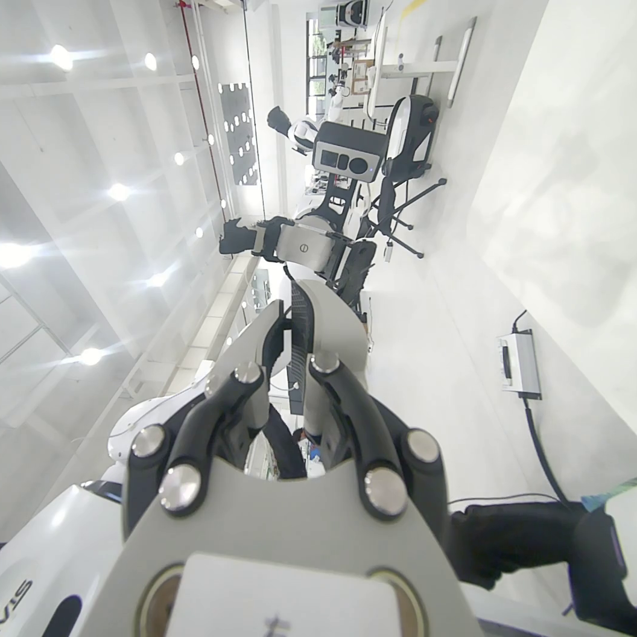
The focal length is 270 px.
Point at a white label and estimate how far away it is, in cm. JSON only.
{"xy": [226, 596], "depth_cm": 4.4}
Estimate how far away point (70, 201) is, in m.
3.447
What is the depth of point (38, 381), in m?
3.317
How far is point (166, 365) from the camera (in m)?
5.152
